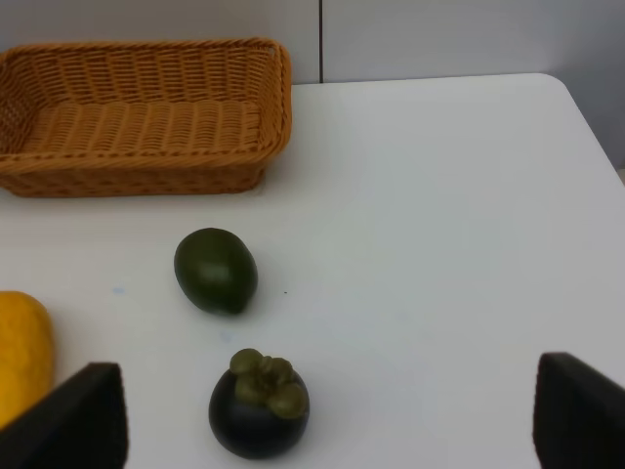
Camera-to-point at (x=162, y=178) range? Round it.
=> Measured from the camera, the point at (x=162, y=178) is 21 inches away.
Looking at this photo, what's the depth of the point at (x=268, y=417)? Round it.
=> Along the camera's viewing axis, the point at (x=268, y=417) is 14 inches out.
From the camera, how far is the point at (x=195, y=105)? Round it.
=> The depth of the point at (x=195, y=105) is 25 inches.
